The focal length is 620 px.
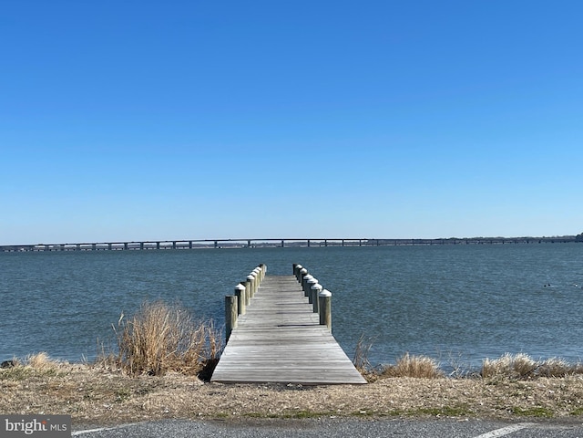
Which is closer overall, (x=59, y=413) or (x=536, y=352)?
(x=59, y=413)

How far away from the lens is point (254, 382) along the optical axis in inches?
373

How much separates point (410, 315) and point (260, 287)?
22.3 ft

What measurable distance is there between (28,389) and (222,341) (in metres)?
10.8

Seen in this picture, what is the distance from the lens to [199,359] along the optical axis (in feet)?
45.2

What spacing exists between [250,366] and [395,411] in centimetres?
367

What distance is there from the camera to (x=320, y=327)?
15008 mm

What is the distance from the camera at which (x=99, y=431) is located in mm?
6816

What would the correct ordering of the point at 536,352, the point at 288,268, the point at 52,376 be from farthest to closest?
the point at 288,268
the point at 536,352
the point at 52,376

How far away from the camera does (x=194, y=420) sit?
23.9ft

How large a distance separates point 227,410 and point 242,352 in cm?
417

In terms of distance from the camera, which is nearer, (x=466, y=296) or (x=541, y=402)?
(x=541, y=402)

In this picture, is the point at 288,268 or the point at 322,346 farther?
the point at 288,268

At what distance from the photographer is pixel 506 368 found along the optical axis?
12.6 meters

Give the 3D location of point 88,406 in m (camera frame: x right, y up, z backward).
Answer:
(-2.57, -2.38, -7.84)

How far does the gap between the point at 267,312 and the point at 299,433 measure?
11421 millimetres

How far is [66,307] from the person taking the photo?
33062mm

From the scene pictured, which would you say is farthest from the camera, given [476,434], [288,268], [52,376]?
[288,268]

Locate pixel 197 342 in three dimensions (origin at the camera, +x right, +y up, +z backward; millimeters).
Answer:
(-2075, -2717, -13594)

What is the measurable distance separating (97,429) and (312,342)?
257 inches

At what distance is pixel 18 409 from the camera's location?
7840mm

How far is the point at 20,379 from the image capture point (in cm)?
955

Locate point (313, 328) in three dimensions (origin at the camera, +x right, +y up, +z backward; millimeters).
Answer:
(533, -2623, -14758)
